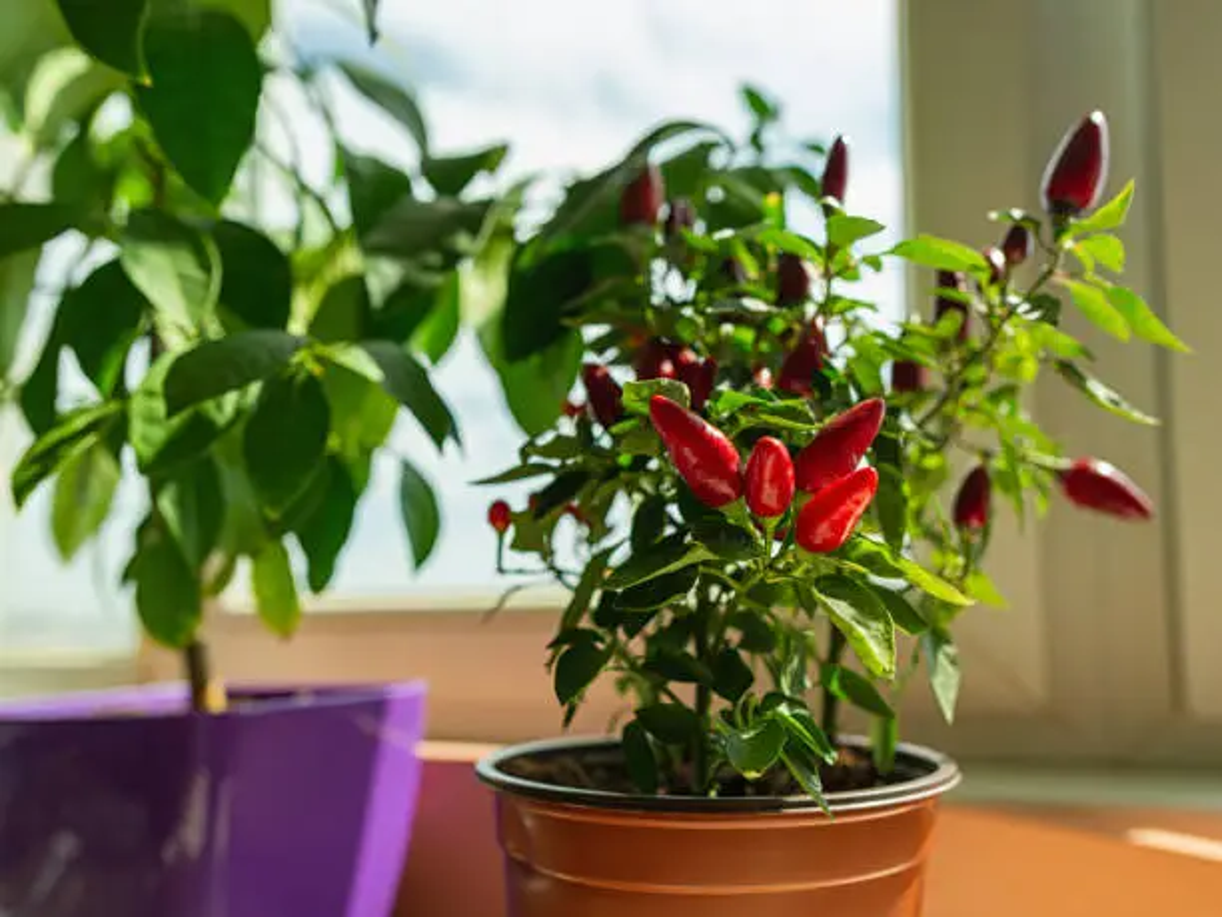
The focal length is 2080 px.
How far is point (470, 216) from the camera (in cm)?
64.2
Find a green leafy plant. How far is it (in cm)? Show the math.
Position in the image: (789, 444)
Edge pixels: (627, 774), (1095, 114)
Size in pixels = √((1095 - 627)² + (774 - 114)²) = 809 px
True size ≈ 21.5 cm
Distance from the camera = focal length × true size / size in pixels = 2080 × 21.5 / 809 = 55.3 cm
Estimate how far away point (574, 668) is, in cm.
51.8
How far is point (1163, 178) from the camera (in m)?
0.707
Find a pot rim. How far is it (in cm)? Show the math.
Position in the image: (691, 804)
Edge pixels: (476, 772), (955, 784)
Size in pixels = √((955 - 476)² + (784 - 772)²) = 479 px
True size ≈ 12.4 cm
Distance from the camera = focal length × true size / size in pixels = 2080 × 12.4 / 479 = 53.8 cm
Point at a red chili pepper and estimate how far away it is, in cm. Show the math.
Position in the image: (697, 452)
Edge pixels: (653, 396), (733, 500)
Size in pixels = √((733 - 653)² + (500 - 396)²) = 131 px
True size ≈ 2.9 cm
Distance from the camera = focal length × true size / size in pixels = 2080 × 2.9 / 131 = 46.0 cm
